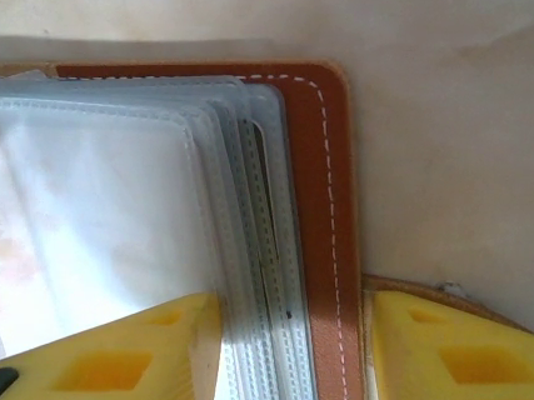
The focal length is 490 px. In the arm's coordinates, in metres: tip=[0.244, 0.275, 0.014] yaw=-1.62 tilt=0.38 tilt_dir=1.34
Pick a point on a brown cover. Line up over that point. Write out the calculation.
Brown cover: pixel (312, 86)
Spot straight below the gripper: (297, 314)
Offset right in the picture ~ 0.002 m
Offset up in the picture ~ 0.044 m
Picture right, in the arm's axes = (cos(yaw), sin(yaw)) = (cos(-1.62), sin(-1.62)) = (-0.049, -0.999)
Picture up, in the arm's axes = (-sin(yaw), cos(yaw)) = (0.999, -0.049)
Move = offset right * picture right + offset up * picture up = 0.002 * (-0.049, -0.999) + 0.044 * (0.999, -0.049) = (0.044, -0.004) m
Goal = tip + move = (0.244, 0.275) + (0.044, -0.004) = (0.288, 0.271) m
Length of the move = sqrt(0.044**2 + (-0.004)**2) = 0.044 m
Lined up already (within 0.02 m)? 0.044 >= 0.02, so no
